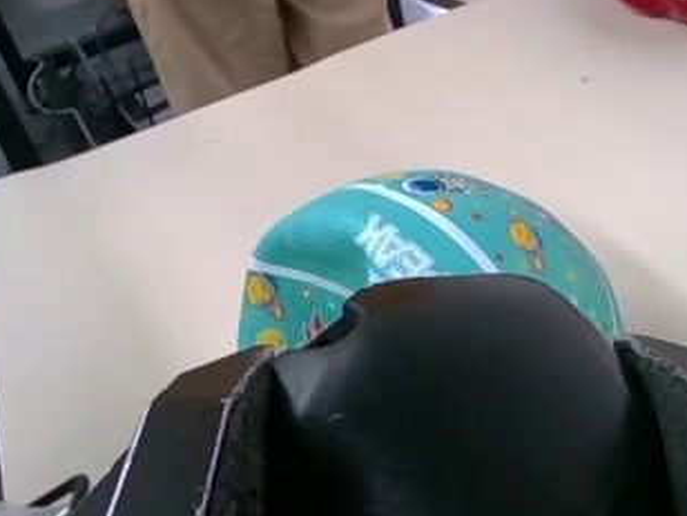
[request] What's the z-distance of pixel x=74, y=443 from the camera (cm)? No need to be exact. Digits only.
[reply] 51
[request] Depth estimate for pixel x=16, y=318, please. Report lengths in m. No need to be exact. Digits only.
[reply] 0.62
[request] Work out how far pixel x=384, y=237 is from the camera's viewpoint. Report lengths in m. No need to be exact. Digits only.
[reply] 0.33
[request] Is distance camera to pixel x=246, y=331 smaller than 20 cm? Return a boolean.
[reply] false
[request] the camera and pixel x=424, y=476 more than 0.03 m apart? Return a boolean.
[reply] true
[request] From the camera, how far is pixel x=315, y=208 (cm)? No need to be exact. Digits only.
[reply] 38
